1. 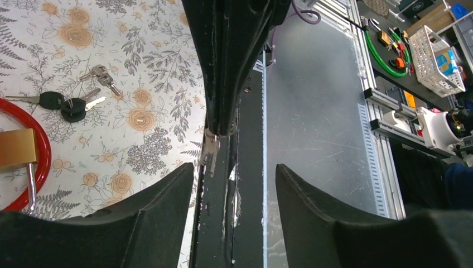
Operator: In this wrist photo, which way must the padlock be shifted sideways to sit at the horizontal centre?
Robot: Right
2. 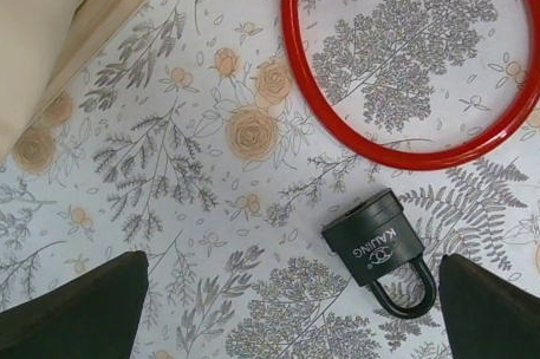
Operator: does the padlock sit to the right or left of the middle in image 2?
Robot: Right
